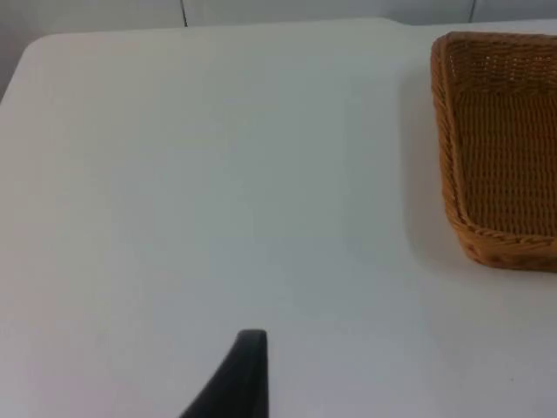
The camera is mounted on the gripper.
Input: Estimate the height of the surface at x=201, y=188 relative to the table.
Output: 0.0 inches
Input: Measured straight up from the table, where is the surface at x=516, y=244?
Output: 2.5 inches
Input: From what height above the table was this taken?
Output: 15.5 inches
